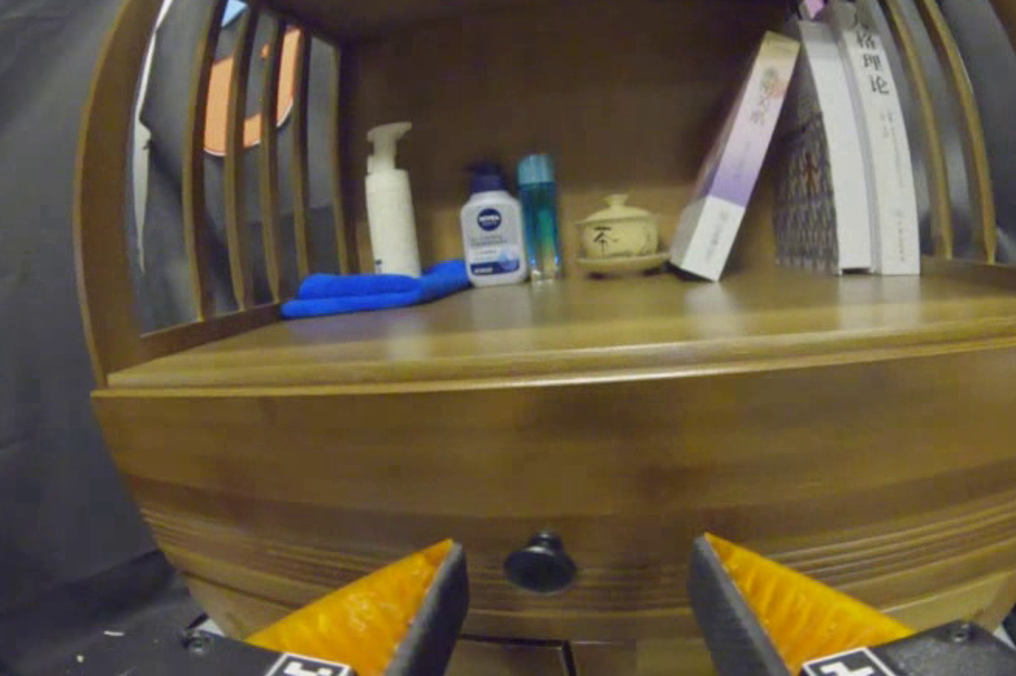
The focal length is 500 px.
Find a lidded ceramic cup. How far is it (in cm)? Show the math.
Pixel: (619, 233)
Edges: (577, 241), (659, 228)
Size in pixels = √((659 − 577)² + (241 − 228)²) = 83 px
True size ≈ 7.3 cm
Distance from the camera = focal length × true size / size in pixels = 500 × 7.3 / 83 = 44.0 cm
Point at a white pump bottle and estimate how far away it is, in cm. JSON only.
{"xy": [391, 202], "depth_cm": 43.1}
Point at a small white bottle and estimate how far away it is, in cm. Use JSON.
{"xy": [494, 228], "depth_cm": 46.2}
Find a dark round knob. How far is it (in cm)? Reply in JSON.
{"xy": [540, 562], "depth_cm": 15.1}
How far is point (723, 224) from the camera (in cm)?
33.4
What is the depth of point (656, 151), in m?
0.47
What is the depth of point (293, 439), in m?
0.17
